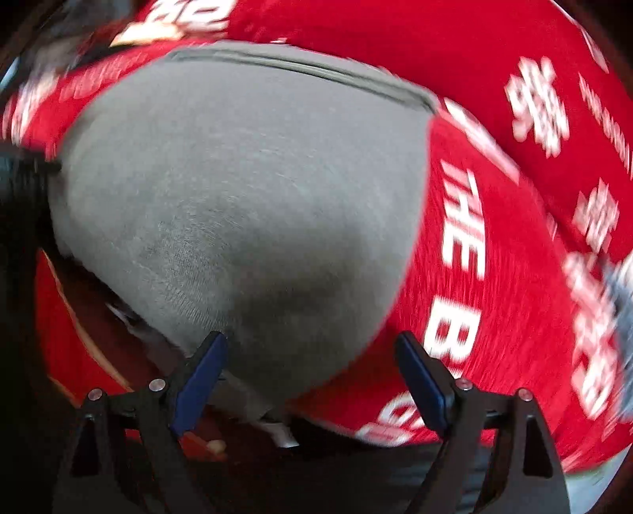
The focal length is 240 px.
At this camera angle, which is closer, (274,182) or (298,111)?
(274,182)

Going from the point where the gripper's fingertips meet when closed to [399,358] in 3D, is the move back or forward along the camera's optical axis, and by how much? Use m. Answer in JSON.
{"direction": "back", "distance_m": 0.030}

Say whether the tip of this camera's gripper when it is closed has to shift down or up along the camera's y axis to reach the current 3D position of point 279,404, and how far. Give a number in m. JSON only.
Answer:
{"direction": "down", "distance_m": 0.028}

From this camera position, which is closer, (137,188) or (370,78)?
(137,188)

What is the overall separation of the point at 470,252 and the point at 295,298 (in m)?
0.116

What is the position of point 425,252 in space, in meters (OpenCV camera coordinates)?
(0.066, -0.010, 0.128)

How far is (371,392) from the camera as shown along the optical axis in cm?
10.5

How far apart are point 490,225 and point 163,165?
235 millimetres

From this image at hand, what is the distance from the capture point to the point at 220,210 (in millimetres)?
117

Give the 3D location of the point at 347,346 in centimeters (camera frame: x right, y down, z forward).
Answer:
(1.7, 3.6, 10.9)

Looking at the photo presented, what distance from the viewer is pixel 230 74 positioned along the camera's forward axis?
0.181m

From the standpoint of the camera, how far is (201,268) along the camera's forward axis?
0.111m

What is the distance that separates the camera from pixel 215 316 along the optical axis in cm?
10.9

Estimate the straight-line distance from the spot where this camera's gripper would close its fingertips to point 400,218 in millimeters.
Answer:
83

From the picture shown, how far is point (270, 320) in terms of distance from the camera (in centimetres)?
11.0

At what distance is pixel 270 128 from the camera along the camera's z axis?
14.2 centimetres

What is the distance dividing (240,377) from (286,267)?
0.058 metres

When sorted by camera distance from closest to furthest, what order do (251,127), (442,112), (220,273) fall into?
(220,273), (251,127), (442,112)

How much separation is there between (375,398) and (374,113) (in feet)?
0.704

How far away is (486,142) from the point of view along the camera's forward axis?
0.326 m

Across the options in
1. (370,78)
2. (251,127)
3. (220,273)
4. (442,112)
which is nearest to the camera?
(220,273)

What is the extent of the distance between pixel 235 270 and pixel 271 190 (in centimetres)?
4.6

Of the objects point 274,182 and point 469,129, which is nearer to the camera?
point 274,182

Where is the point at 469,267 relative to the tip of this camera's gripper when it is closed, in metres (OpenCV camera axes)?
(0.099, -0.038, 0.001)

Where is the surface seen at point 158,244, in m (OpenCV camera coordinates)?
(-0.081, -0.013, 0.111)

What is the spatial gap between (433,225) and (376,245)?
4.6cm

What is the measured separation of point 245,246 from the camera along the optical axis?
0.375 feet
